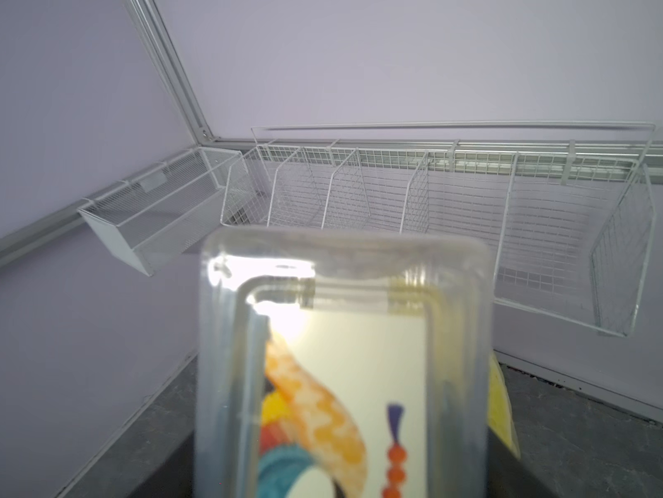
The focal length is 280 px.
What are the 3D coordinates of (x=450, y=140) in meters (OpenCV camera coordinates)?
(0.165, -0.140, 0.374)

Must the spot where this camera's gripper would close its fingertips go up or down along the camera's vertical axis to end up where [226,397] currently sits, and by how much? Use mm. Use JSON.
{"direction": "up", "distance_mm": 19}

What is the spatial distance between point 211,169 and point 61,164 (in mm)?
251

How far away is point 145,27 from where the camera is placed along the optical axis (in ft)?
1.748

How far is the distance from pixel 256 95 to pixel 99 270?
1.454ft

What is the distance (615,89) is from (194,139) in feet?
2.387

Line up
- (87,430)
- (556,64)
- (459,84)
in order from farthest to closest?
1. (87,430)
2. (459,84)
3. (556,64)

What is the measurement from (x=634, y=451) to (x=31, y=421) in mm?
979

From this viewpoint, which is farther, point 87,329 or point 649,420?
point 87,329

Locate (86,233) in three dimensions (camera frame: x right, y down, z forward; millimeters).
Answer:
(-456, -28, 539)

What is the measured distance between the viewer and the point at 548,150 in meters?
0.308

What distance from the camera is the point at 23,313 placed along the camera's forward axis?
49.2 centimetres

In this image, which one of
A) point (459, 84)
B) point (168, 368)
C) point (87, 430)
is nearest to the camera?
point (459, 84)

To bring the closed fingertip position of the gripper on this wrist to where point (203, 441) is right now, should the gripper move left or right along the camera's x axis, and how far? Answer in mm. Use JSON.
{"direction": "left", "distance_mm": 29}

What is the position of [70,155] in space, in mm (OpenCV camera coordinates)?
(-456, -154, 502)

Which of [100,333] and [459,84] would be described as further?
[100,333]

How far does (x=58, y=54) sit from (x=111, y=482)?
27.57 inches

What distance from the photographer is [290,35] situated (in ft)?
1.371

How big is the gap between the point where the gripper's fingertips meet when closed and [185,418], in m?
0.651

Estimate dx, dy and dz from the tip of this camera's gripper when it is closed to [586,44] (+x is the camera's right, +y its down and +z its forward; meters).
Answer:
(0.247, -0.235, 0.161)

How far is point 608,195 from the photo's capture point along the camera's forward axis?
31.6cm

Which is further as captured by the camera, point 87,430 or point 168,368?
point 168,368

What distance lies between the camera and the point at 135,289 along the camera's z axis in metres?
0.630

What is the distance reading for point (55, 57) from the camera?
462 millimetres

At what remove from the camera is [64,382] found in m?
0.554

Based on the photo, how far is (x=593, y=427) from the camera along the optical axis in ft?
1.401

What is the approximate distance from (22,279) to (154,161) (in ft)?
0.944
